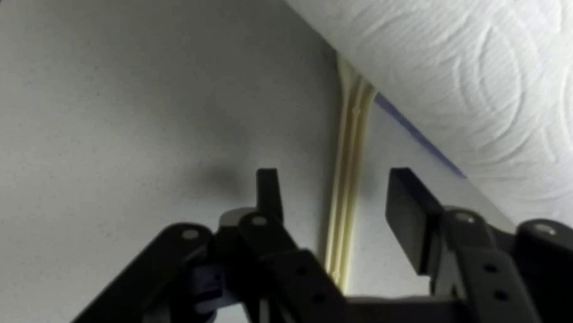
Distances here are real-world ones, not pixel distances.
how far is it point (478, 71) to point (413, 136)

About 6.1 centimetres apart.

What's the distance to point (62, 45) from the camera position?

16.7 centimetres from the camera.

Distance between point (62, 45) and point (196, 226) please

Straight line: 9.9 centimetres.

